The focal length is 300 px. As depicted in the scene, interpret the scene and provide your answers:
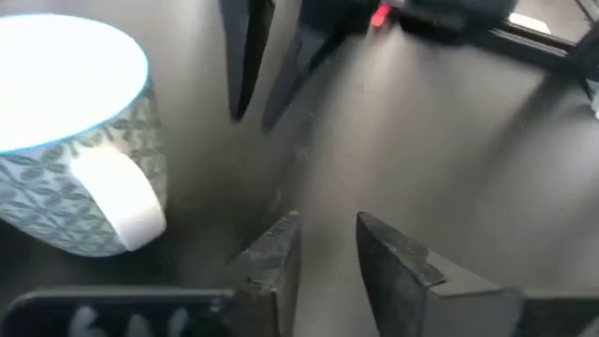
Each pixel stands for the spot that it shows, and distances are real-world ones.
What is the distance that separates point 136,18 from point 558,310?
0.420 m

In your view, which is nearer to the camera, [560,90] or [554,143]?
[554,143]

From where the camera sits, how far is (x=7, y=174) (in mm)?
96

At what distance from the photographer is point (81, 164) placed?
0.333 ft

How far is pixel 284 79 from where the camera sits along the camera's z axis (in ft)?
0.481

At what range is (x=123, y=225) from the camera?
11.1 centimetres

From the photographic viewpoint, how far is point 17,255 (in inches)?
6.71

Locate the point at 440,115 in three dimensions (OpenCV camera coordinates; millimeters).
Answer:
(147, -59, 321)

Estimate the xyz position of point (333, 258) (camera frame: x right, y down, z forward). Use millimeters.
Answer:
(21, 58, 201)

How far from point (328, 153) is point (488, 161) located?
0.520 ft

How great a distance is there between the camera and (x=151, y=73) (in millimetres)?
286

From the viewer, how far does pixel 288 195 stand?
226mm

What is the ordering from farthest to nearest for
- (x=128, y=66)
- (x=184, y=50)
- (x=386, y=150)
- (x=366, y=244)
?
(x=184, y=50) > (x=386, y=150) > (x=128, y=66) > (x=366, y=244)

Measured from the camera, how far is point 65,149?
0.098 metres

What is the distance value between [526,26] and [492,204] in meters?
0.385

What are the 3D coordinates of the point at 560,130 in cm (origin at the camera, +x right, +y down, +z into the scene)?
(29.5, -4.6, 34.3)

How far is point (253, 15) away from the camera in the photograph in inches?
6.00

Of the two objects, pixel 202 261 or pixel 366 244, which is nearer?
pixel 366 244

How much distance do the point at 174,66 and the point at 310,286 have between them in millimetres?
245

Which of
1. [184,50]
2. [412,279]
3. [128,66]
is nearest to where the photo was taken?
[412,279]

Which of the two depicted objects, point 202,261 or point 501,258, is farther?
point 501,258

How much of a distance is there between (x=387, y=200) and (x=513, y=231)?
105 millimetres

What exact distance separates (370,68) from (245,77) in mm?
233
